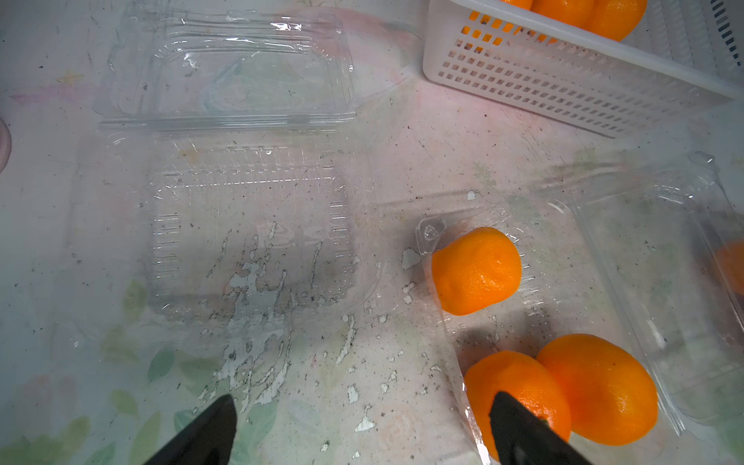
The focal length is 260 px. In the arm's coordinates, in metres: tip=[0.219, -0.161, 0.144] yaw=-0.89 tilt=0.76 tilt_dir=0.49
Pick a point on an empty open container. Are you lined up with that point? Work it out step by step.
Empty open container: at (249, 225)
Going straight down, the gripper lands at: (335, 356)
Error right in the image ≈ -0.082 m
Error up in the image ≈ 0.107 m
Image right, in the arm's axes = (cos(yaw), sin(yaw)) = (cos(-0.89), sin(-0.89)) = (0.629, -0.777)
Image up, in the arm's axes = (-sin(yaw), cos(yaw)) = (0.777, 0.629)
Move = error right · image right + error up · image up = -0.082 · (0.629, -0.777) + 0.107 · (0.777, 0.629) = (0.032, 0.131) m
Target = tip + move = (0.219, -0.161) + (0.032, 0.131) = (0.251, -0.030) m
Distance to move = √(0.032² + 0.131²) = 0.135 m
Lined up (within 0.02 m)? 0.135 ≥ 0.02, so no
